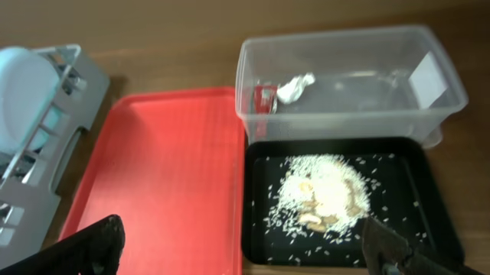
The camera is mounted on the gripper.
Is the black tray at <403, 175> less than 20 inches from the gripper's fingertips?
Answer: Yes
lateral delta fingertips to the red tray at <162, 179>
Roughly is fine.
Answer: Left 6 inches
How far forward along the gripper's axis does the red tray at <162, 179> sit relative to the gripper's fingertips? Roughly is fine.
Answer: 12 inches
